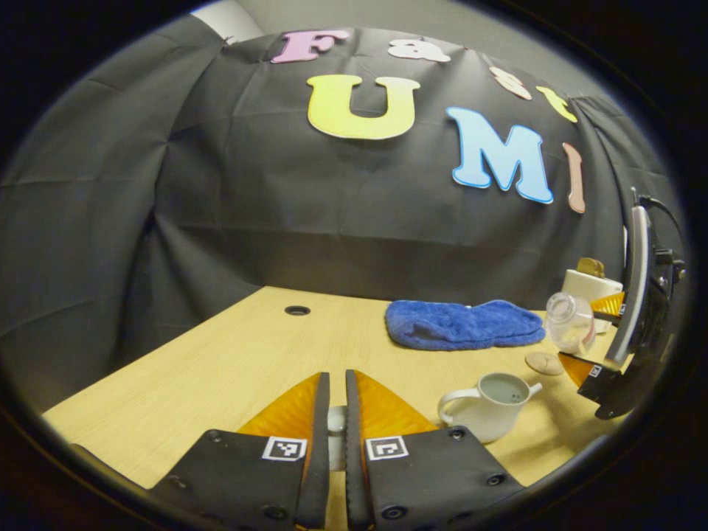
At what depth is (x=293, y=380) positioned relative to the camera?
0.259m

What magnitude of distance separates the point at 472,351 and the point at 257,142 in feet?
2.599

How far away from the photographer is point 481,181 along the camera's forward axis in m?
0.588

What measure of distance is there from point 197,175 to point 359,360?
71.6cm

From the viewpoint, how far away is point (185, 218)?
582 millimetres

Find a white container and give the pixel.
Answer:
[591, 284]

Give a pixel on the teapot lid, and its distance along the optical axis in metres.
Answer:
(336, 427), 0.080 metres

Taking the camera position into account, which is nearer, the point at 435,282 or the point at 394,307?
the point at 394,307

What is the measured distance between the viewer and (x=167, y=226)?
569 mm

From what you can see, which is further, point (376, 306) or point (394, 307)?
point (376, 306)

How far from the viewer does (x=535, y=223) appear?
0.589m

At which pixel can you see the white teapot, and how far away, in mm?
(489,403), 137 mm

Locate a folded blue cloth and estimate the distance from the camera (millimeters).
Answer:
(463,324), 424 millimeters

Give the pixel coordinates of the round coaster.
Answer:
[544, 363]

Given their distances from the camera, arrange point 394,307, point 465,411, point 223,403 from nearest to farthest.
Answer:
1. point 465,411
2. point 223,403
3. point 394,307

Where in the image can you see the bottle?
(570, 324)

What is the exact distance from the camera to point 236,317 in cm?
42.2

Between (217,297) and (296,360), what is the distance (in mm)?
475

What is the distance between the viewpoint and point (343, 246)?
24.72 inches

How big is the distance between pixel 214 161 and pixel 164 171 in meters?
0.214

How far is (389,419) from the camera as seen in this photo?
0.083m

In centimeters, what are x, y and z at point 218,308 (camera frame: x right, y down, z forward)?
(-42.3, 15.3, 64.3)

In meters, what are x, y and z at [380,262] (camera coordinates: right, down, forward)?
(0.071, -0.008, 0.638)
